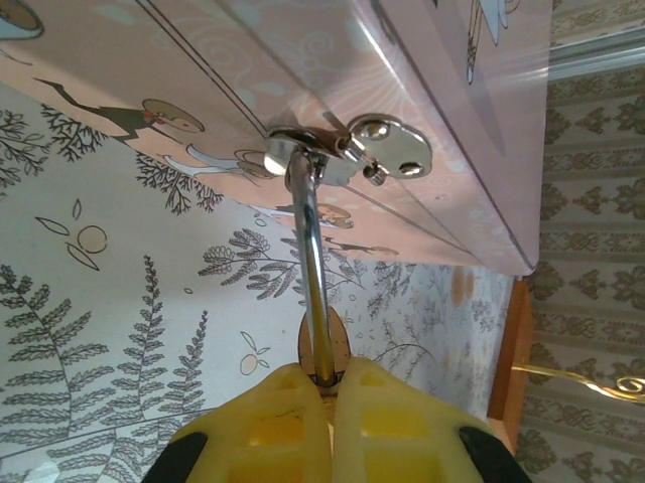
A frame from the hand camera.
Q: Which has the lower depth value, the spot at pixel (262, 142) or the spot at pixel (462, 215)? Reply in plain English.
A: The spot at pixel (262, 142), I think.
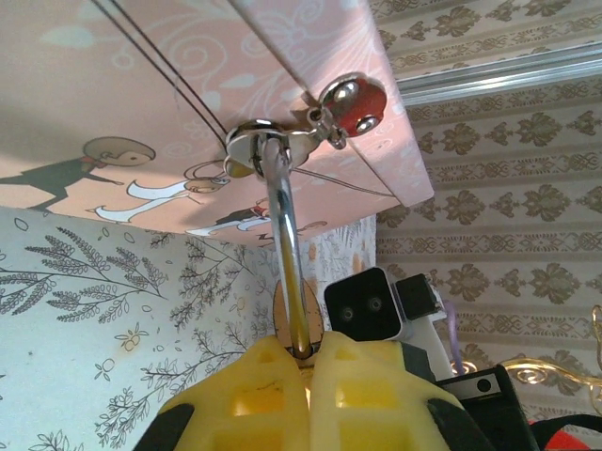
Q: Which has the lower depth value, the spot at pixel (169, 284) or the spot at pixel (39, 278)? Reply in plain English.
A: The spot at pixel (39, 278), I think.
